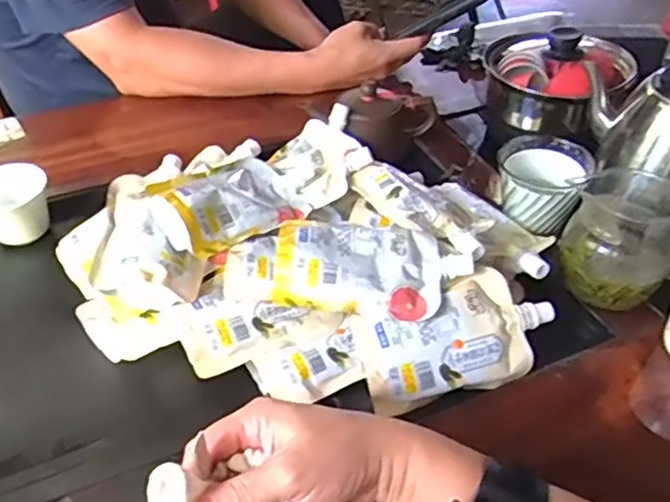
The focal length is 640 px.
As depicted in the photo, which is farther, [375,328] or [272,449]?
[375,328]

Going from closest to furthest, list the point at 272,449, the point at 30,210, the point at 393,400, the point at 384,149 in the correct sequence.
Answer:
the point at 272,449 < the point at 393,400 < the point at 30,210 < the point at 384,149

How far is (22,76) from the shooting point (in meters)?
0.936

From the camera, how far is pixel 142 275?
0.493 metres

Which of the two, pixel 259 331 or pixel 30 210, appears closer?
pixel 259 331

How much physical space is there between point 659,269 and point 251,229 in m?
0.336

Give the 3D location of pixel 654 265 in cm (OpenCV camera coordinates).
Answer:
(26.1, 1.2, 51.8)

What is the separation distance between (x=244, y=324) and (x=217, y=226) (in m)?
0.085

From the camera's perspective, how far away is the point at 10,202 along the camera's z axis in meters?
0.612

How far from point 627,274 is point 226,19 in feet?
3.046

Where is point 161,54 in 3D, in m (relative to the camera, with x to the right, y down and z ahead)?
(-0.216, -0.245, 0.795)

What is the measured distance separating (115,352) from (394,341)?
0.223m

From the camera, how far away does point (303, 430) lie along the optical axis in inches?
14.11

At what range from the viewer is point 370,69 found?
817mm

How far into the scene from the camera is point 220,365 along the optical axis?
19.17 inches

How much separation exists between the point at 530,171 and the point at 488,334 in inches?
8.04

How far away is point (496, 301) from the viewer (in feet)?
1.642

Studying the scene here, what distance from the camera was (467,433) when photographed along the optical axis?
435 millimetres

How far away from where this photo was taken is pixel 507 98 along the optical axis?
701mm

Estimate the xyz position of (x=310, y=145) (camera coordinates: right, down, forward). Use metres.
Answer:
(-0.027, -0.116, 0.701)

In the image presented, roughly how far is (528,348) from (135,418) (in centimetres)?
30.8

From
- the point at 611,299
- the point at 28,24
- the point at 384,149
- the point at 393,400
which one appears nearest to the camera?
the point at 393,400

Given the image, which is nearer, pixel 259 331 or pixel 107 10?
pixel 259 331
